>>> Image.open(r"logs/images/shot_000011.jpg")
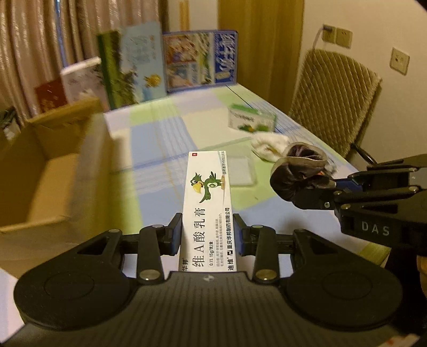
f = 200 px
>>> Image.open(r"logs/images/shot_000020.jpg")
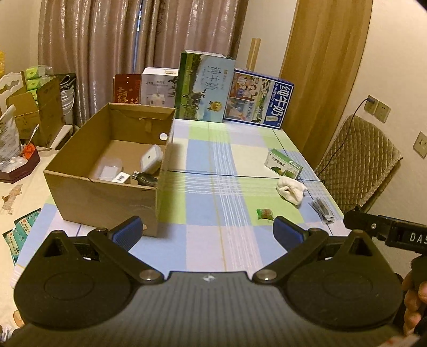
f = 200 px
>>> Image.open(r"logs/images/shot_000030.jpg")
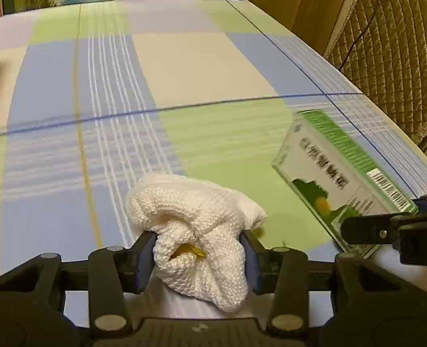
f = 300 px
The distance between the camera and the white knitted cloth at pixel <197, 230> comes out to 5 inches.
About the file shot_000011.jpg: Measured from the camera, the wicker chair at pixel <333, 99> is 29 inches away.
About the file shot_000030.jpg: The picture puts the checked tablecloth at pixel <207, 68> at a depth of 14 inches.
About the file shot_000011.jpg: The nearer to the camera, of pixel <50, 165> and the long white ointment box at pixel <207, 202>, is the long white ointment box at pixel <207, 202>.
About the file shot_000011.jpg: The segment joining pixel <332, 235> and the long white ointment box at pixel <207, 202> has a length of 10 inches.
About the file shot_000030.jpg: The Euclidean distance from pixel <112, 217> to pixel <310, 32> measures 37 inches.
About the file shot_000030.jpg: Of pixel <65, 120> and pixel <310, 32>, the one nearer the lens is pixel <65, 120>.
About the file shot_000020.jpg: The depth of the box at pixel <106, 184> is 11 inches.
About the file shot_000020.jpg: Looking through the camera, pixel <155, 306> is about 2 inches away.
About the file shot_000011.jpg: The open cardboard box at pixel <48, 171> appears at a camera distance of 15 inches.
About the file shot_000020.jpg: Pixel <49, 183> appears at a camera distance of 11 inches.
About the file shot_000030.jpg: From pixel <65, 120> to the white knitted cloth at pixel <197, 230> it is 7 inches.
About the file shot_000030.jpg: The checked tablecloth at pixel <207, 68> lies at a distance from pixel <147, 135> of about 6 inches.
